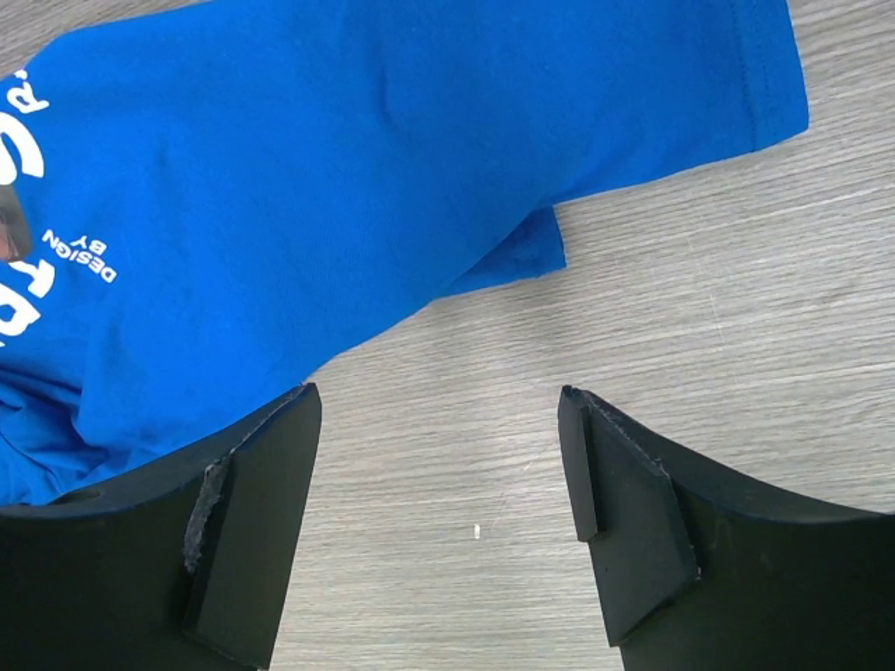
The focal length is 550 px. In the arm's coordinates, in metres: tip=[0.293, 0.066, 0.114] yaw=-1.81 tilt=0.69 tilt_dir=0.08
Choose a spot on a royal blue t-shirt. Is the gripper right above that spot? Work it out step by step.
Royal blue t-shirt: pixel (246, 182)
Going straight down, the gripper lands at: (499, 327)
Error right in the picture ≈ -0.100 m
Error up in the picture ≈ 0.061 m
Picture right, in the arm's axes = (cos(yaw), sin(yaw)) = (cos(-1.81), sin(-1.81)) = (-0.237, -0.972)
Picture up, in the arm's axes = (-sin(yaw), cos(yaw)) = (0.972, -0.237)
Move = error right × picture right + error up × picture up = -0.100 × (-0.237, -0.972) + 0.061 × (0.972, -0.237) = (0.083, 0.083) m
Target = tip + move = (0.293, 0.066) + (0.083, 0.083) = (0.376, 0.149) m
Distance to move = √(0.083² + 0.083²) = 0.117 m
Lined up (within 0.02 m)? 0.117 ≥ 0.02, so no
